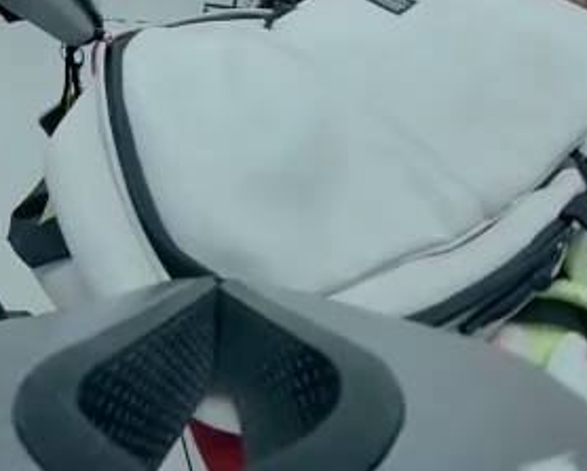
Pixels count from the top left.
The estimated depth of the spot at (x=455, y=68) from the camera is 20.0 centimeters.
The spot at (x=412, y=248) appears at a camera distance of 16.0 centimeters.
Looking at the spot at (x=503, y=11) and the spot at (x=469, y=208), the camera sits closer to the spot at (x=469, y=208).
The distance from the spot at (x=379, y=7) to the spot at (x=412, y=248) is 23.3 centimeters.
In camera coordinates, the spot at (x=32, y=294) has a depth of 93.9 centimeters.
